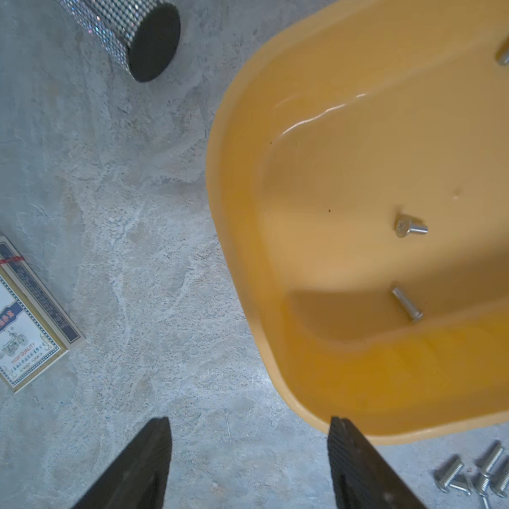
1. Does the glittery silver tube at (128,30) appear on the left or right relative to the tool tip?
Left for the glittery silver tube at (128,30).
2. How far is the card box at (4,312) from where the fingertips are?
The gap is 18.9 cm.
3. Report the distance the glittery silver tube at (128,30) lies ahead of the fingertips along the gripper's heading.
It's 9.8 cm.
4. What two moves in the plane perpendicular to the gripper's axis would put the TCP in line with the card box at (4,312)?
The gripper should go 16.4 cm left and 2.4 cm down.
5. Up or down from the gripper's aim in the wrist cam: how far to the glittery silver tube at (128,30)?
That's 11.8 cm up, gripper frame.
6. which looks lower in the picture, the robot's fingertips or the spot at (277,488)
The spot at (277,488) is lower in the picture.
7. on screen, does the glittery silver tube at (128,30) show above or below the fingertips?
In the shot, the glittery silver tube at (128,30) is above the fingertips.
